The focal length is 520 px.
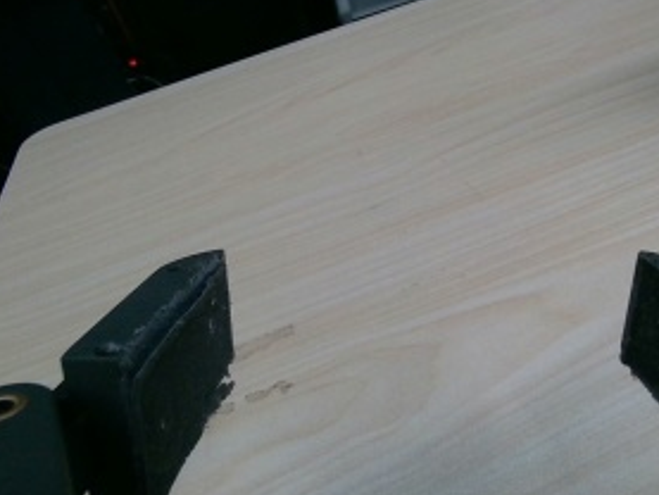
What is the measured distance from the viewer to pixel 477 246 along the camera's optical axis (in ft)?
0.754

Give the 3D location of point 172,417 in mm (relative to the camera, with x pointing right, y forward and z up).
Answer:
(-22, 76, -24)

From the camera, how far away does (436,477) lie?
16.5 centimetres

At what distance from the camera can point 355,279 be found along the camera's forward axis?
23.7 centimetres

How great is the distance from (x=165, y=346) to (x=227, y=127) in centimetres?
32.3

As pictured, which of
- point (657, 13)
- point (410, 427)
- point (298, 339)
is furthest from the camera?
point (657, 13)

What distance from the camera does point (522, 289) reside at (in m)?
0.206

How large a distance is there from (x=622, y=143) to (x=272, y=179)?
0.195 metres

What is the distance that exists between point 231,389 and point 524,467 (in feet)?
0.380

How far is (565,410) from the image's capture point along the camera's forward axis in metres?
0.166

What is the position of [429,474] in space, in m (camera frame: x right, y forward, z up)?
(0.033, 0.166, -0.074)

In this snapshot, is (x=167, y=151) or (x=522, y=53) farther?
(x=167, y=151)

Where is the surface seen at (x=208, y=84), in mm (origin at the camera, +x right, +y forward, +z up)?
(-100, 441, 136)

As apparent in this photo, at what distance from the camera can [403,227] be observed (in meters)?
0.253

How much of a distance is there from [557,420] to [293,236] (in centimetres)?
15.6

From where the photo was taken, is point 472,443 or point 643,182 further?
point 643,182

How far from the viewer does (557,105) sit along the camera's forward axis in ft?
0.948

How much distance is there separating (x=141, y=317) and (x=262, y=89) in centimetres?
35.8

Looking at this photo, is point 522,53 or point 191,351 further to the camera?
point 522,53

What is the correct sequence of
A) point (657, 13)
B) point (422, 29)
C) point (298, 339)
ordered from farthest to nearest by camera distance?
1. point (422, 29)
2. point (657, 13)
3. point (298, 339)

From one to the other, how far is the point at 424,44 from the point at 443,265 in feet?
0.762

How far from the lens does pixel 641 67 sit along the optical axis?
0.294 metres

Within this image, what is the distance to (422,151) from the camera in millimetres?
294
